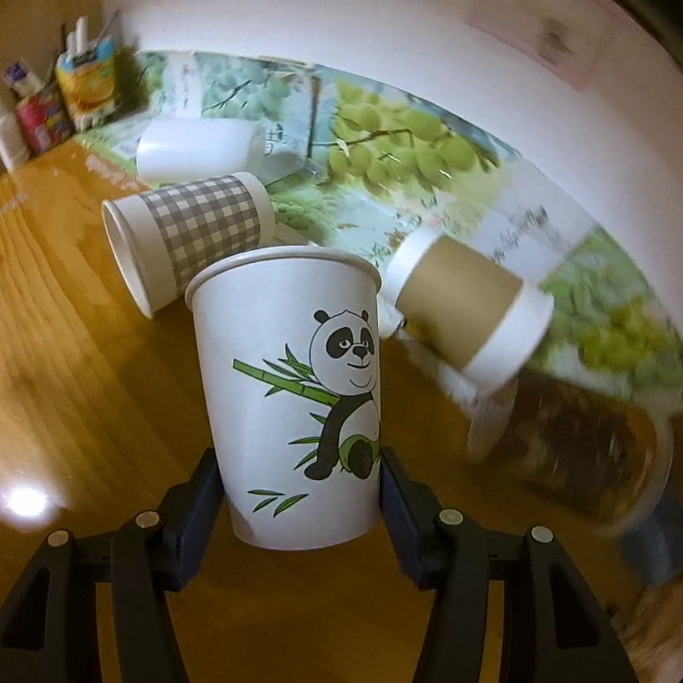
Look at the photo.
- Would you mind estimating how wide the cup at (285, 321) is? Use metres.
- 0.054 metres
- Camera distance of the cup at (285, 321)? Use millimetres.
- 85 millimetres
